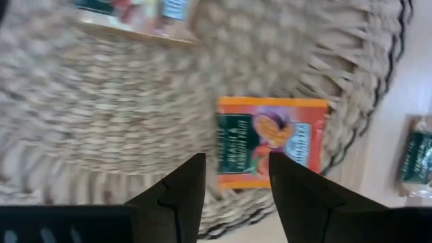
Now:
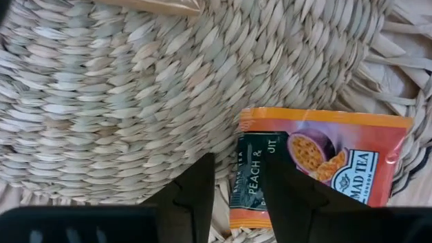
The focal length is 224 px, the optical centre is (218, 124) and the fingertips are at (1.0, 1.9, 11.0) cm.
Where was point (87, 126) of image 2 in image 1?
[122, 118]
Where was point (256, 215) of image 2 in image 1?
[239, 178]
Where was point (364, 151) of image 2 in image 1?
[302, 123]
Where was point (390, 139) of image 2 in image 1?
[317, 115]
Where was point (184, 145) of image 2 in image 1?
[189, 131]
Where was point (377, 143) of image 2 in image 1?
[309, 118]
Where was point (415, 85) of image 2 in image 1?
[339, 87]
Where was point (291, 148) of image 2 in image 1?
[256, 125]
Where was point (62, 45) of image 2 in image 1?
[111, 65]
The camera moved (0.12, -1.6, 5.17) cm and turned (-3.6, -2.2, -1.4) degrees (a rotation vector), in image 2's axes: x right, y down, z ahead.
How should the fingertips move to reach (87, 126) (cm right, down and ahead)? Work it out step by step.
Same point in image 1: (122, 118)
Lens distortion: small
Corrected for the turn = (122, 118) rotated by (3.6, 2.2, 1.4) degrees = (132, 102)
Shift in x = 132 − 87 = 45 px
Pixels from centre = 132 − 218 = -86 px
Depth = (focal length × move right − pixels from centre × move ahead) / shift = (224 × 0.12 − (-86) × 5.17) / 45 = (26.88 − (-444.62)) / 45 = 471.5 / 45 = 10.5 cm
Right of the camera = (x − centre x) × depth / focal length = (87 − 218) × 10.5 / 224 = -6.1 cm
Down from the camera = (y − centre y) × depth / focal length = (126 − 124) × 10.5 / 224 = 0.1 cm
From the fingertips = (right, down, depth) − fingertips = (-6.1, 0.1, 10.5) − (1.0, 1.9, 11.0) = (-7.1, -1.8, -0.5) cm
Would closing now pinch that exact spot? no
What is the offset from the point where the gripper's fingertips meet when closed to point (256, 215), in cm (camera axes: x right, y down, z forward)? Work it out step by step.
Same point in image 1: (239, 178)
Lens distortion: small
Corrected for the turn = (239, 178) rotated by (3.6, 2.2, 1.4) degrees = (246, 164)
Shift in y = 164 − 215 = -51 px
Pixels from centre = 164 − 124 = 40 px
Depth = (focal length × move down − pixels from centre × move ahead) / shift = (224 × (-1.6) − 40 × 5.17) / (-51) = (-358.4 − 206.8) / (-51) = -565.2 / (-51) = 11.1 cm
Right of the camera = (x − centre x) × depth / focal length = (256 − 218) × 11.1 / 224 = 1.9 cm
Down from the camera = (y − centre y) × depth / focal length = (215 − 124) × 11.1 / 224 = 4.5 cm
From the fingertips = (right, down, depth) − fingertips = (1.9, 4.5, 11.1) − (1.0, 1.9, 11.0) = (0.9, 2.6, 0.1) cm
Would closing now pinch that exact spot? no
